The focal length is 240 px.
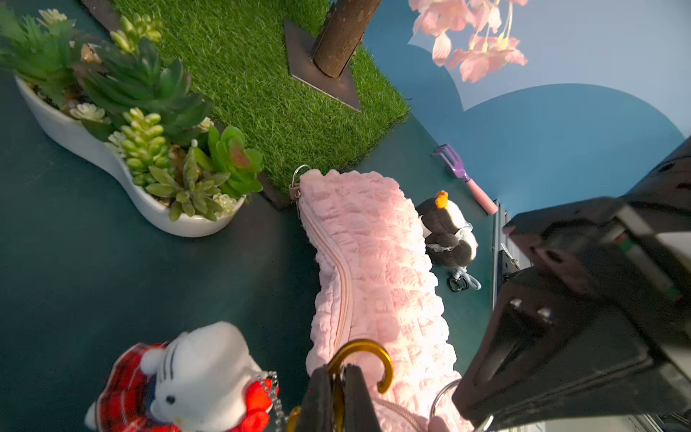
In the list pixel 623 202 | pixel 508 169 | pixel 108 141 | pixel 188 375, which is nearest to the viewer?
pixel 623 202

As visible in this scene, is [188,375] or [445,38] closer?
[188,375]

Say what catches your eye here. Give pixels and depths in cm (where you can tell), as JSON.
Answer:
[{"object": "gold clip", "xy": [374, 349]}, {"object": "kitty charm", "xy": [198, 374], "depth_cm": 11.5}, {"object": "short chain", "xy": [273, 396]}, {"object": "penguin", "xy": [448, 232], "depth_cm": 32.9}]

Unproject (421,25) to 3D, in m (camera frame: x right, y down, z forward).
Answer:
(0.066, -0.159, 0.200)

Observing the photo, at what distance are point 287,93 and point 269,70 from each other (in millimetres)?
37

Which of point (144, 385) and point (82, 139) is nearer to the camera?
point (144, 385)

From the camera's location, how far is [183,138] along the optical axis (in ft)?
0.510

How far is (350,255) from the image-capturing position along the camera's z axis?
0.704ft

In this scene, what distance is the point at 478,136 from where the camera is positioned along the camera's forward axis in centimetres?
62.5

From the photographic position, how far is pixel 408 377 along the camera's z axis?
0.609ft

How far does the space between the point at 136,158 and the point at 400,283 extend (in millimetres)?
208

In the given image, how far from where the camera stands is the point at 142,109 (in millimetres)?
140

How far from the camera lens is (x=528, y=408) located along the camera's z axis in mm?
108

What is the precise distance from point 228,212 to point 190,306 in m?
0.069

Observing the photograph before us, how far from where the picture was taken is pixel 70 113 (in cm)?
14.5

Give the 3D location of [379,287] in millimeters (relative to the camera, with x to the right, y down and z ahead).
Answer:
(33, 46, 211)

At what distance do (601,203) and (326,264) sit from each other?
0.171 meters

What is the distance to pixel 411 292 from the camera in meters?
0.226
